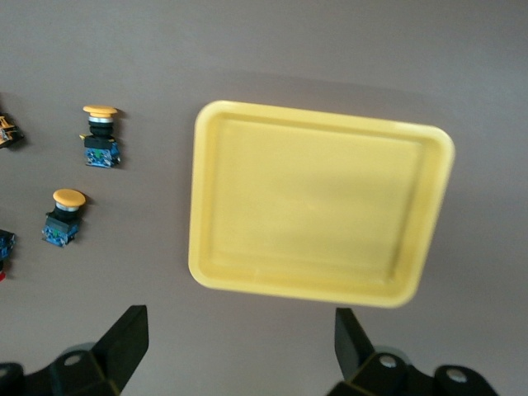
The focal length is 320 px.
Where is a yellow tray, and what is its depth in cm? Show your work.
Pixel: (316, 205)
Opposite edges: (192, 191), (436, 220)
Size in the image = √((436 − 192)² + (220 − 191)²) = 246 px
Physical size ≈ 33.6 cm
Depth = focal length × physical size ÷ size in the image = 320 × 33.6 ÷ 246 = 43.7 cm
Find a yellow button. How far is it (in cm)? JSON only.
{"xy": [70, 198], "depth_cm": 43.4}
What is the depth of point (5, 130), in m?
0.414
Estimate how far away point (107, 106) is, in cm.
42.6
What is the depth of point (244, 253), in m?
0.482
